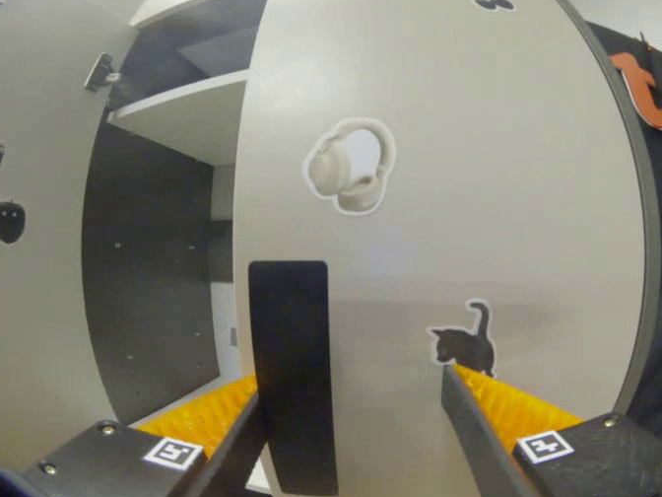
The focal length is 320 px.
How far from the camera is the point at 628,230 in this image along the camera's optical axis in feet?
0.44

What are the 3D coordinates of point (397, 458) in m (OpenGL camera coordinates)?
(0.036, -0.143, -0.148)

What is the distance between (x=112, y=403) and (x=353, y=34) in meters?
0.54

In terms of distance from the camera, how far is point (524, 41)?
0.15 metres

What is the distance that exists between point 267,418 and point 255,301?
2.47 inches

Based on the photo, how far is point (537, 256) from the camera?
5.70 inches

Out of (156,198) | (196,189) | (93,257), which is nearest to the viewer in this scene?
(93,257)

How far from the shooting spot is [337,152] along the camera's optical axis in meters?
0.17

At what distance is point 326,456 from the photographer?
121 millimetres

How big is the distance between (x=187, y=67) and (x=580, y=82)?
22.47 inches

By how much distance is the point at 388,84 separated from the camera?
0.540 ft

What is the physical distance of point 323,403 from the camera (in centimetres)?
12.3

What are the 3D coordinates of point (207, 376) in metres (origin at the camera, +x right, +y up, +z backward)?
(-0.234, -0.269, -0.516)

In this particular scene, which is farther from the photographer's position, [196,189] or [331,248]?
[196,189]

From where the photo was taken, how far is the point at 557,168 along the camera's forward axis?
0.14 metres

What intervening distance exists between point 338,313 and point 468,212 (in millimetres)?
90

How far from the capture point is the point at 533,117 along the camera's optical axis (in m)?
0.15

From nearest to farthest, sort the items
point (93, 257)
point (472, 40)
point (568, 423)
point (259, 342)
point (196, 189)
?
point (568, 423) < point (259, 342) < point (472, 40) < point (93, 257) < point (196, 189)

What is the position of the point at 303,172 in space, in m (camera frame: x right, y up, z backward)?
(-0.015, 0.047, -0.169)

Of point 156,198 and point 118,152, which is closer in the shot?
point 118,152

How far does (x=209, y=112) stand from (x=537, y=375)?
0.43 m

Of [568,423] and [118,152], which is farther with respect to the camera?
[118,152]

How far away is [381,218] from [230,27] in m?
0.44
